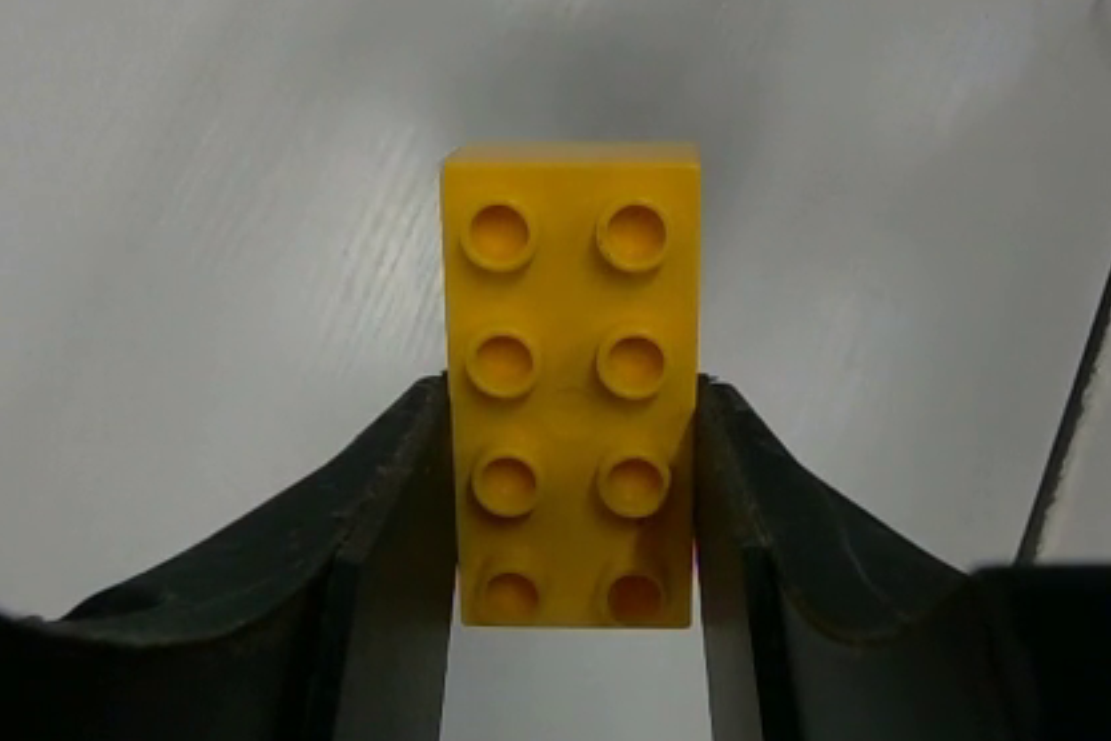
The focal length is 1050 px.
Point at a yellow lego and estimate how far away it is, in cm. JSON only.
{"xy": [571, 241], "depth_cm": 12.3}
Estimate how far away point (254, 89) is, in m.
0.357
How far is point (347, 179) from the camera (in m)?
0.360
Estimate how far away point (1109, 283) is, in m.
0.416
